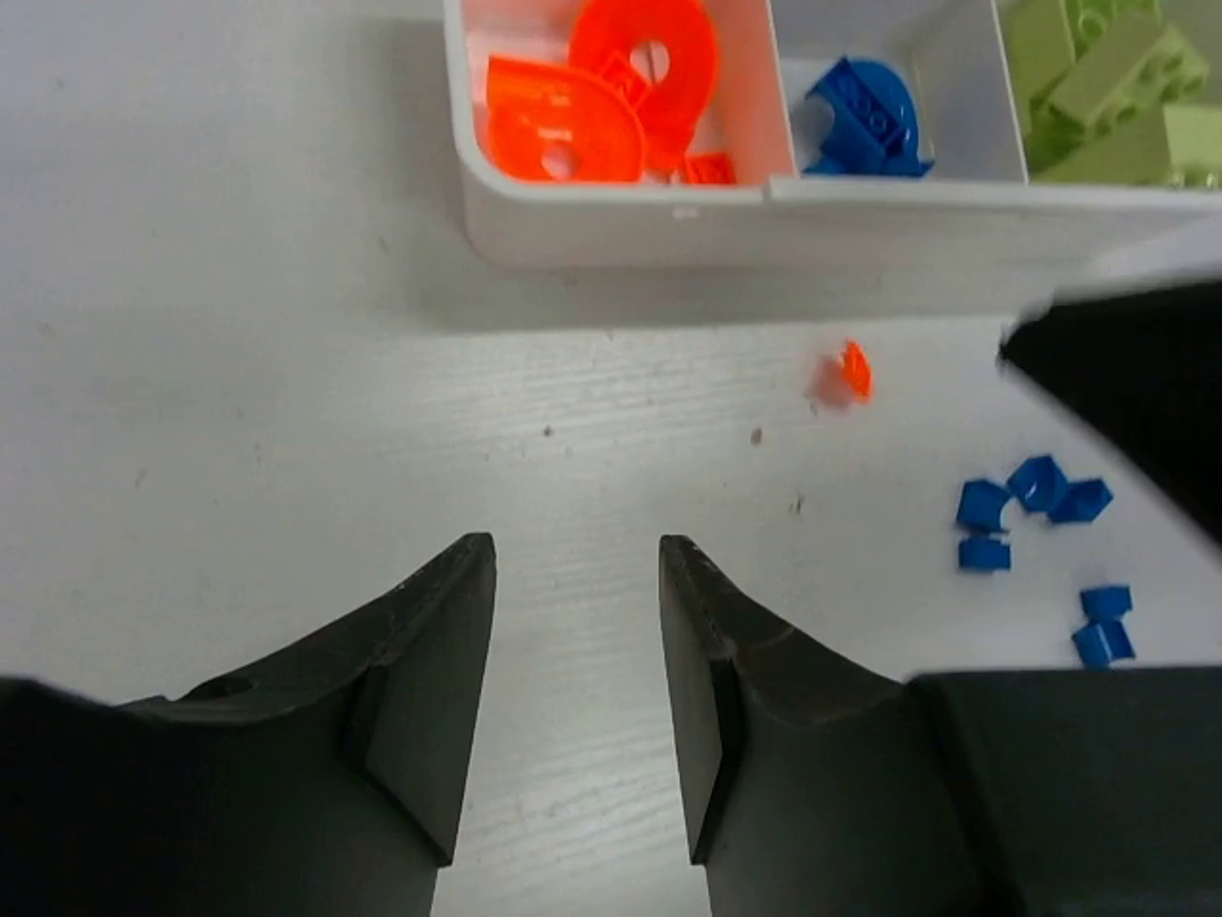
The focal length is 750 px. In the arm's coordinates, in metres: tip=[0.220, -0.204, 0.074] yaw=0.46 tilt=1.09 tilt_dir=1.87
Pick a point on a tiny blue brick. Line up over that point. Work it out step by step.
Tiny blue brick: at (982, 554)
Spot straight below the gripper: (524, 566)
Offset right in the image ≈ 0.161 m
Offset up in the image ≈ 0.004 m
Image right, in the arm's axes = (cos(yaw), sin(yaw)) = (cos(0.46), sin(0.46)) = (0.896, 0.444)
Image up, in the arm's axes = (-sin(yaw), cos(yaw)) = (-0.444, 0.896)
Move = offset right × image right + offset up × image up = 0.161 × (0.896, 0.444) + 0.004 × (-0.444, 0.896) = (0.142, 0.075) m
Target = tip + move = (0.220, -0.204) + (0.142, 0.075) = (0.362, -0.129) m
Distance to move = √(0.142² + 0.075²) = 0.161 m
Lined up already (within 0.02 m)? 0.161 ≥ 0.02, so no
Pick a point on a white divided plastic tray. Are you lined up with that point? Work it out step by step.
White divided plastic tray: at (974, 214)
Spot straight below the gripper: (524, 566)
Offset right in the image ≈ 0.121 m
Offset up in the image ≈ 0.100 m
Image right, in the arm's axes = (cos(yaw), sin(yaw)) = (cos(0.46), sin(0.46)) = (0.896, 0.444)
Image up, in the arm's axes = (-sin(yaw), cos(yaw)) = (-0.444, 0.896)
Move = offset right × image right + offset up × image up = 0.121 × (0.896, 0.444) + 0.100 × (-0.444, 0.896) = (0.064, 0.143) m
Target = tip + move = (0.220, -0.204) + (0.064, 0.143) = (0.284, -0.061) m
Distance to move = √(0.064² + 0.143²) = 0.157 m
Lined up (within 0.02 m)? 0.157 ≥ 0.02, so no
